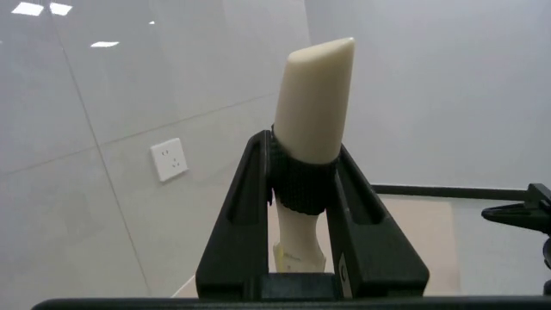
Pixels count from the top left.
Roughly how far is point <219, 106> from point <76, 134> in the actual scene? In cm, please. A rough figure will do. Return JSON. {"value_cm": 39}
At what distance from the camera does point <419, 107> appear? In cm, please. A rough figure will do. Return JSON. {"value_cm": 194}
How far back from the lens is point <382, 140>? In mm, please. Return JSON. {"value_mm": 1916}
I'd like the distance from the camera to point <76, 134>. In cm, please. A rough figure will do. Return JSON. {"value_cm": 49}
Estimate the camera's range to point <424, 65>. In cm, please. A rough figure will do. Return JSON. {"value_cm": 186}
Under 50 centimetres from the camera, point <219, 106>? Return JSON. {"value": false}
